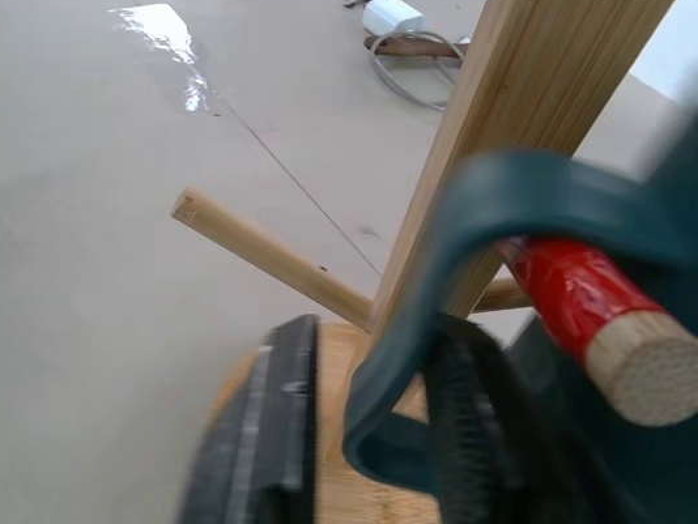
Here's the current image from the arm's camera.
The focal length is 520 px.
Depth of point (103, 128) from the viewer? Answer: 34.2 centimetres
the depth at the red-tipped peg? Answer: 6.4 centimetres
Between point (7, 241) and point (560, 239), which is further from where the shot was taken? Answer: point (7, 241)
